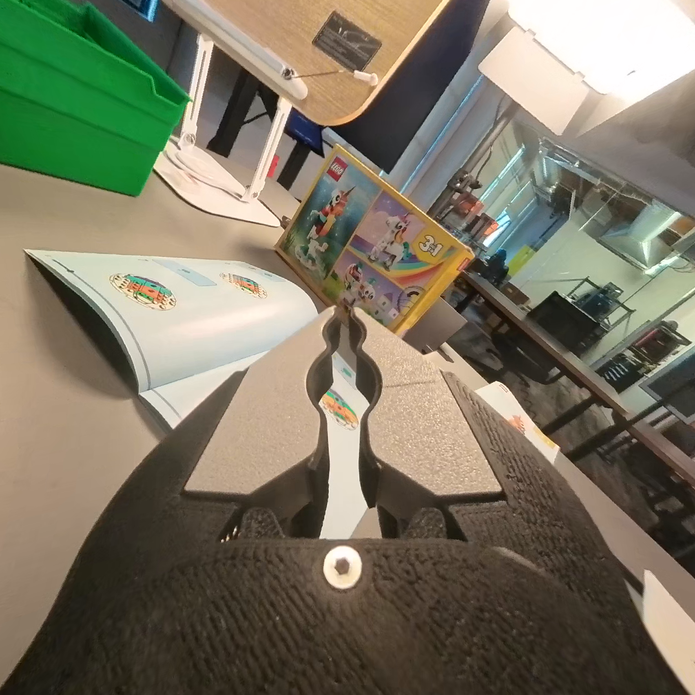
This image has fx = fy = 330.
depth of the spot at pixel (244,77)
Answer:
around 1.28 m
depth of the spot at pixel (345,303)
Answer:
around 0.37 m
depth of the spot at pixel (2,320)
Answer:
around 0.15 m
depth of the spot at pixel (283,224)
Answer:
around 0.51 m
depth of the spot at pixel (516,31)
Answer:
around 0.50 m
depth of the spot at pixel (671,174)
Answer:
around 3.67 m
